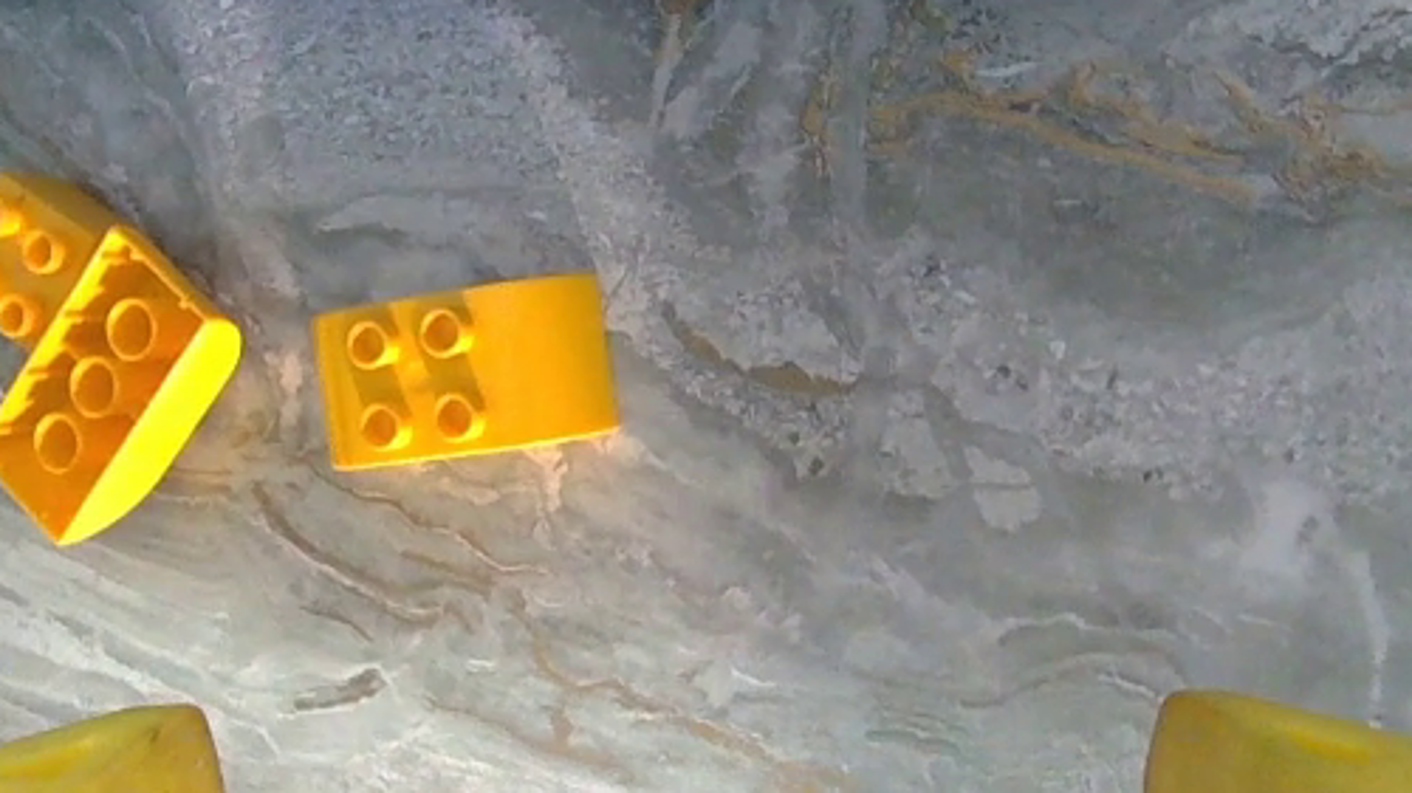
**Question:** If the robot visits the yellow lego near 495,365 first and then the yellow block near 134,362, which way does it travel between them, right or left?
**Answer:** left

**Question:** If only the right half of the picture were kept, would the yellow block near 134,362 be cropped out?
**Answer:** yes

